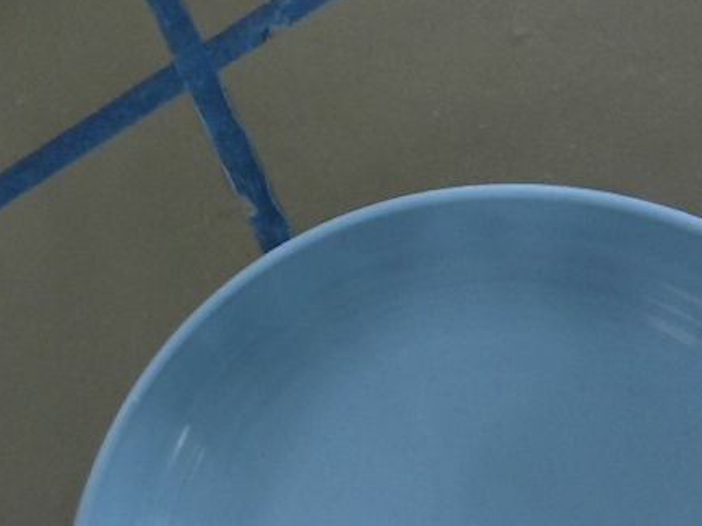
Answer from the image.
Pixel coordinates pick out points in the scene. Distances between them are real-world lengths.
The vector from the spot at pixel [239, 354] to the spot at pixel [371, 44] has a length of 8.7 centimetres.
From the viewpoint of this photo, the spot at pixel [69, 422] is 21.3 centimetres away.
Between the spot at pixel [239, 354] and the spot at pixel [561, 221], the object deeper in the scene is the spot at pixel [239, 354].
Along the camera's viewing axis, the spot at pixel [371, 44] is 19.8 centimetres out.
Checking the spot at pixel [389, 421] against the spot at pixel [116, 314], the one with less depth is the spot at pixel [389, 421].
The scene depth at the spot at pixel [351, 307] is 17.8 centimetres.
